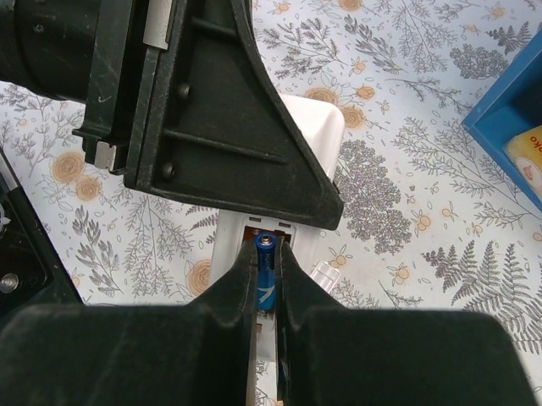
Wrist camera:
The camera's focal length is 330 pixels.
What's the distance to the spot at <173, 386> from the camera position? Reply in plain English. Approximately 2.9 centimeters.
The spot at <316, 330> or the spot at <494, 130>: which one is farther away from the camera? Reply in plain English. Probably the spot at <494, 130>.
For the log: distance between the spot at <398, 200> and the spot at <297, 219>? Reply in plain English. 24.0 centimeters or so.
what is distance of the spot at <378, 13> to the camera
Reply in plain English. It's 42.8 centimeters away.
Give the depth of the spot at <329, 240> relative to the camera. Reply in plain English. Roughly 33.7 centimeters from the viewpoint.
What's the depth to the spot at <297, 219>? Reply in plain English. It's roughly 13.8 centimeters from the lens.
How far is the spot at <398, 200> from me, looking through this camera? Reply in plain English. Close to 34.5 centimeters.
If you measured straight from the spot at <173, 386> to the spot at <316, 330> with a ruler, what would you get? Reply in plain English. About 1.4 centimeters.
